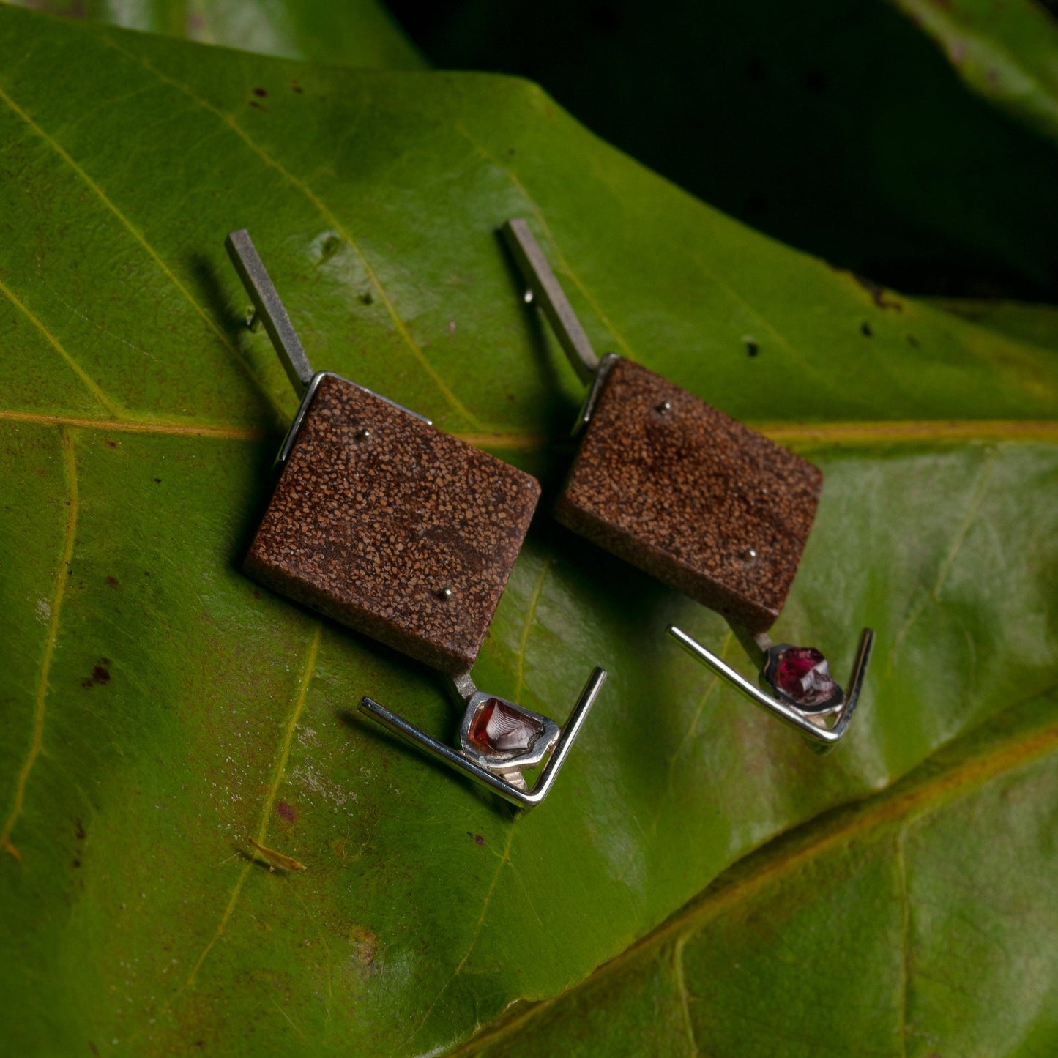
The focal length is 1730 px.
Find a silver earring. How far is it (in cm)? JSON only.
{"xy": [403, 548], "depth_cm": 13.0}
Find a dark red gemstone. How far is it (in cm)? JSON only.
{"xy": [503, 728], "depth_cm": 13.2}
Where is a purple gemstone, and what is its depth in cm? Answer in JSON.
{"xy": [804, 676], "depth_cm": 14.1}
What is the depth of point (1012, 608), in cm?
16.7
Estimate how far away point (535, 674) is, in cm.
14.1
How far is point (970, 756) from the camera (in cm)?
17.1
